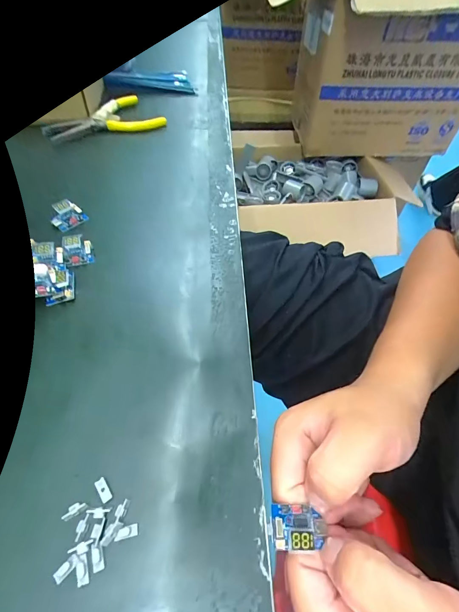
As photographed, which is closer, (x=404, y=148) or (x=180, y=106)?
(x=180, y=106)

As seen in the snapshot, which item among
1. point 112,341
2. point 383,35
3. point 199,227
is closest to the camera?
point 112,341

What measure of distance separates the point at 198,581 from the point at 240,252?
230 millimetres

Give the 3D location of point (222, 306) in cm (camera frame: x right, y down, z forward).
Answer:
(-0.6, 0.1, 24.6)

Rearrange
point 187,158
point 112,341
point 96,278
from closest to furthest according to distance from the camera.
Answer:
point 112,341, point 96,278, point 187,158

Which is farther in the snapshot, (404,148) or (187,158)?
(404,148)

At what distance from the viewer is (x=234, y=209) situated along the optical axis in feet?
1.072

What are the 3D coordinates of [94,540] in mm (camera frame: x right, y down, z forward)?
(-66, 115, 153)

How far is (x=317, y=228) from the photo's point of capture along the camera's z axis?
1051mm

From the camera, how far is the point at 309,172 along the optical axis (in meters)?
1.084

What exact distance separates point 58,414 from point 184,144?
352 mm

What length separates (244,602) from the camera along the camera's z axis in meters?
0.146

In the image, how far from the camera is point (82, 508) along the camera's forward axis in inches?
6.31

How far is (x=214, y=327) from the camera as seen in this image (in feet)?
0.764

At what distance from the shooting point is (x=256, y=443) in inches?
7.30

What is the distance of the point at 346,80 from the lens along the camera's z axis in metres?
0.902

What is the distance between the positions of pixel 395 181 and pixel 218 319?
122.7cm

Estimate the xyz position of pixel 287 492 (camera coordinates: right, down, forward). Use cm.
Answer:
(3.4, 11.0, 18.4)

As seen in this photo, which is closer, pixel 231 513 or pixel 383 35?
pixel 231 513

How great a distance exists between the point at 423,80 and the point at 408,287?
0.916 meters

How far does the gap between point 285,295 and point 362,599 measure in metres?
0.241

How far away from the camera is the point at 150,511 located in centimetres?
16.5

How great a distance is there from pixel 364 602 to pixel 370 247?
121.9 centimetres
